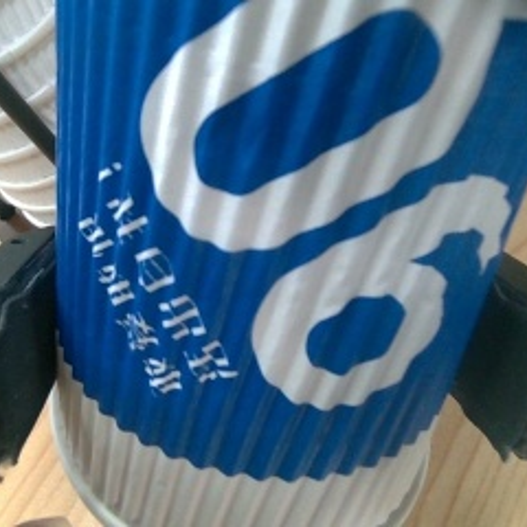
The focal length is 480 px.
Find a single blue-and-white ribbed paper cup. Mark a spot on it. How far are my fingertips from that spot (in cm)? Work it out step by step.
Where the fingertips would meet: at (256, 291), depth ≈ 11.2 cm
Single blue-and-white ribbed paper cup: at (264, 253), depth ≈ 5.6 cm
Forward = object depth - fingertip depth = 5.6 - 11.2 = -5.6 cm
Right of the fingertips ≈ -0.4 cm
Down from the fingertips ≈ -0.8 cm
Total distance = √(forward² + right² + down²) = √((-5.6)² + (-0.4)² + (-0.8)²) = 5.7 cm
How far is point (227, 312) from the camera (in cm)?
6.0
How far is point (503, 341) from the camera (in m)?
0.079
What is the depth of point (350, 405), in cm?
6.6
